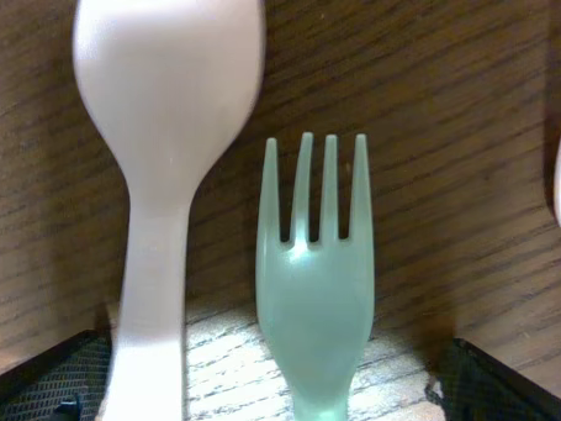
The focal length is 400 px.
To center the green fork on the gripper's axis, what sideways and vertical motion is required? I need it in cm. right by 0.9; up by 2.3
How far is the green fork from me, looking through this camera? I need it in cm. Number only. 8.6
